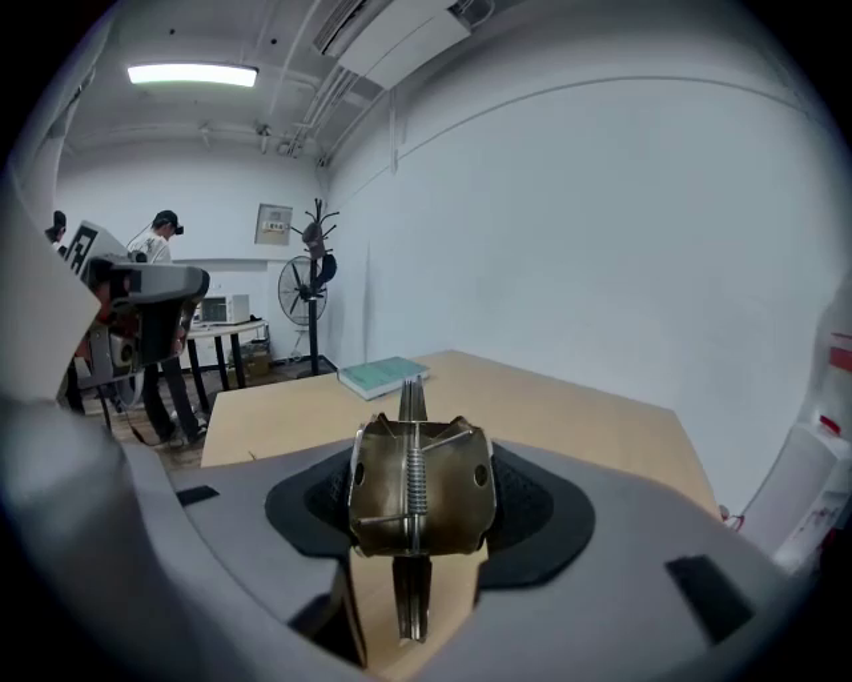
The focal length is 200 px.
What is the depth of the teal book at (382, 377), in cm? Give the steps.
Actual span: about 25.8 cm
Endpoints: (346, 386), (426, 368)
Span in pixels = sqrt((426 - 346)^2 + (386 - 368)^2) = 82 px
Depth = focal length * actual span / span in pixels = 200 * 25.8 / 82 = 62.9 cm
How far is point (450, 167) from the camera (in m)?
0.990
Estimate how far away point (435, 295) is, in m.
1.176
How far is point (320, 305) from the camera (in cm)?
207.6
